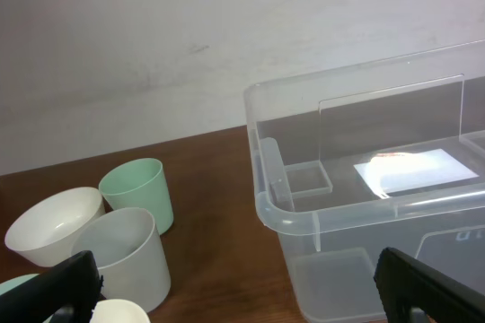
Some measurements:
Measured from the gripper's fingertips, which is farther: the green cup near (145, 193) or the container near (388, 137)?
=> the container
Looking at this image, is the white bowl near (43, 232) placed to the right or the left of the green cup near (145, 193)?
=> left
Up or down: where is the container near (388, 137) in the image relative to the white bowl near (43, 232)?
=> up
